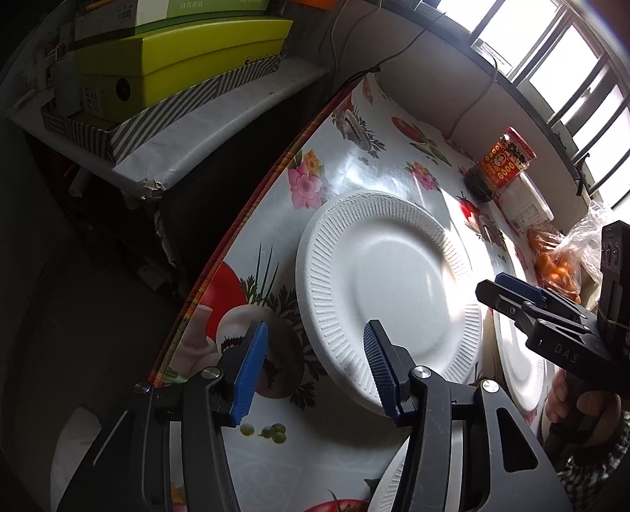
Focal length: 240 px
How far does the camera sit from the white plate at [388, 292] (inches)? 6.6 inches.
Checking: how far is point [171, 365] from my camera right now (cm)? 9.7 centimetres.
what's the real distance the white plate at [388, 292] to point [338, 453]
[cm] 11.6 centimetres.
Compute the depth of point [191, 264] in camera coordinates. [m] 0.364 metres.
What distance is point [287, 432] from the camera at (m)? 0.111 metres.
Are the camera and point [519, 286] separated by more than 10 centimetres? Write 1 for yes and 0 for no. 1
